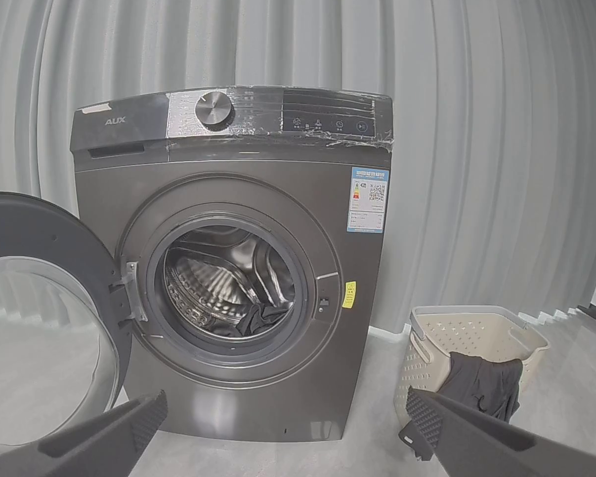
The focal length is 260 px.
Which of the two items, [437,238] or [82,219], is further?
[437,238]

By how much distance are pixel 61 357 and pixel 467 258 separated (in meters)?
1.919

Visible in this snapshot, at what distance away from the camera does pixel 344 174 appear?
1.409ft

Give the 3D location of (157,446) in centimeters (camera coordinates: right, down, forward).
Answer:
(-39.1, 58.0, 51.9)

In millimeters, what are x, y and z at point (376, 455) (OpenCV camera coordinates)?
(233, 600, 557)

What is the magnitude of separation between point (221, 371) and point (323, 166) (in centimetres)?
48.1

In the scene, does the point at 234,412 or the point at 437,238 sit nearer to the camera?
the point at 234,412

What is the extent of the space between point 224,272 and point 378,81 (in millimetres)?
887

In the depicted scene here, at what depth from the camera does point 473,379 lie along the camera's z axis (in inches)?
17.93

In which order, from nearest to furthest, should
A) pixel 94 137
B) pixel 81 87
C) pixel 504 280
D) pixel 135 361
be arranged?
pixel 94 137 → pixel 135 361 → pixel 81 87 → pixel 504 280

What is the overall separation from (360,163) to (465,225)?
96.5cm

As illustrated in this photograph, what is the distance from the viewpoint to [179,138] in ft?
1.276

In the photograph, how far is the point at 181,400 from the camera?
0.527m

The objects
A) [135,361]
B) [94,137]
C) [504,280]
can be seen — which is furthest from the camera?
[504,280]

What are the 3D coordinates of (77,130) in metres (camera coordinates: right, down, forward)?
(-0.410, -0.216, 0.370)

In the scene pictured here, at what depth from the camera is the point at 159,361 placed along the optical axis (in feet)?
1.627

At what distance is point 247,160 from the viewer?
1.356 ft

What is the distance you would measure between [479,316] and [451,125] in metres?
0.773

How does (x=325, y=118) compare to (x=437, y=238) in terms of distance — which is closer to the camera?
(x=325, y=118)

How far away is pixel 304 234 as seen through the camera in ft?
1.505

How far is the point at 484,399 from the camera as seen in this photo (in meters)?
0.442

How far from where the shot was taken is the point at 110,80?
0.767 meters

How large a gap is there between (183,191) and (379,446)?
830 millimetres
